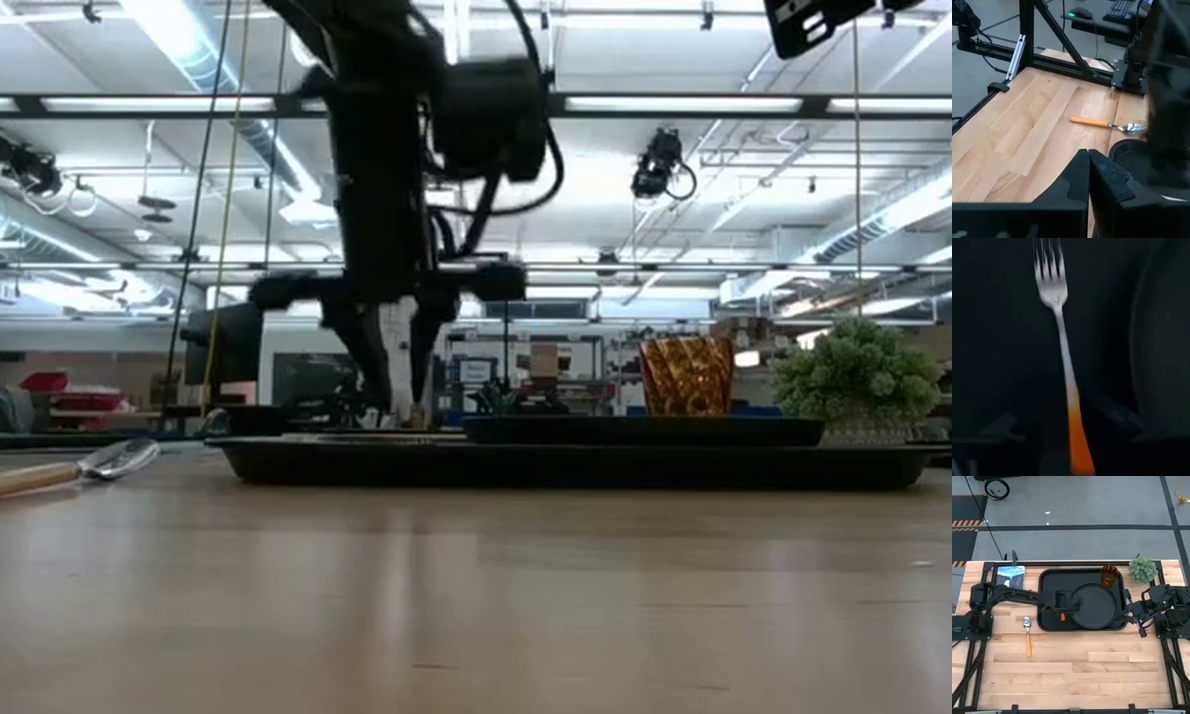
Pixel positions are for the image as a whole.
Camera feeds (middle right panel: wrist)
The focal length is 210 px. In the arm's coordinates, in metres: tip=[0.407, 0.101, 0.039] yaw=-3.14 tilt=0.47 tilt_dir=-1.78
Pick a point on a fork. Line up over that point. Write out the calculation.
Fork: pixel (1065, 358)
Spot straight below the gripper: (1053, 392)
Offset right in the image ≈ 0.008 m
Offset up in the image ≈ 0.024 m
Image right, in the arm's axes = (cos(yaw), sin(yaw)) = (cos(-3.14), sin(-3.14)) = (-1.000, -0.002)
Image up, in the arm's axes = (-sin(yaw), cos(yaw)) = (0.002, -1.000)
Move = offset right × image right + offset up × image up = 0.008 × (-1.000, -0.002) + 0.024 × (0.002, -1.000) = (-0.008, -0.024) m
Goal = tip + move = (0.407, 0.101) + (-0.008, -0.024) = (0.399, 0.077) m
Length of the move = √((-0.008)² + (-0.024)²) = 0.025 m
Lined up before the move (within 0.02 m)? 0.025 ≥ 0.02, so no
